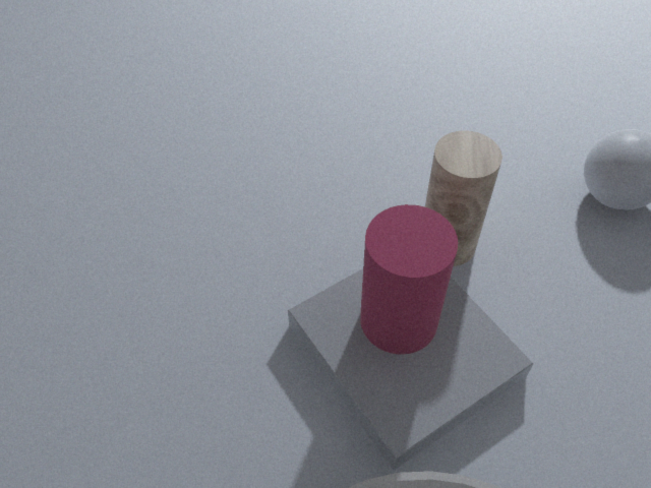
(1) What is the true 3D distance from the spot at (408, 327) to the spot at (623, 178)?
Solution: 147 mm
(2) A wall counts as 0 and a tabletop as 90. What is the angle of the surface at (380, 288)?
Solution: 0 degrees
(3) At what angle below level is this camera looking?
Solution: 53 degrees
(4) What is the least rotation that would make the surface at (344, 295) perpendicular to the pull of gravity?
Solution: 0 degrees
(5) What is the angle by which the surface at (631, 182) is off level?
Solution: 64 degrees
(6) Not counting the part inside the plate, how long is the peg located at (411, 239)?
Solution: 60 mm
